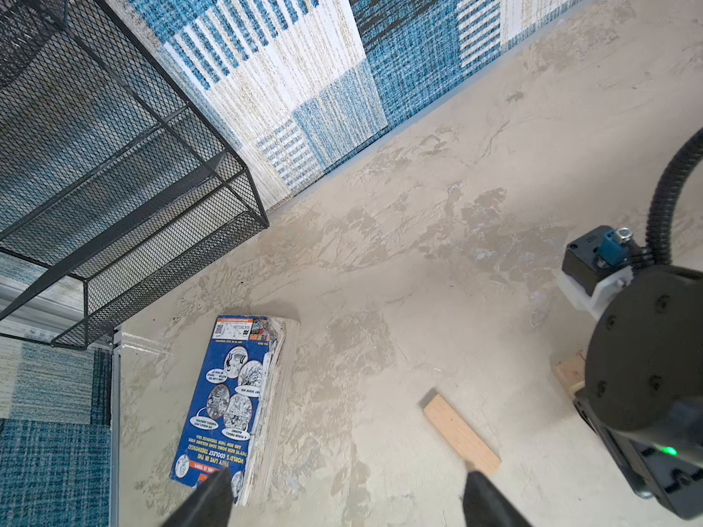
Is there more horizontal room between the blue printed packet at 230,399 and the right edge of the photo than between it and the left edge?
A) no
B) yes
B
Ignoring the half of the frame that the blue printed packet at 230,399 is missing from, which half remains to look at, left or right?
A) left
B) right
A
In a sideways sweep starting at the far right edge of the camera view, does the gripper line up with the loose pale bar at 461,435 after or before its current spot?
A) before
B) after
A
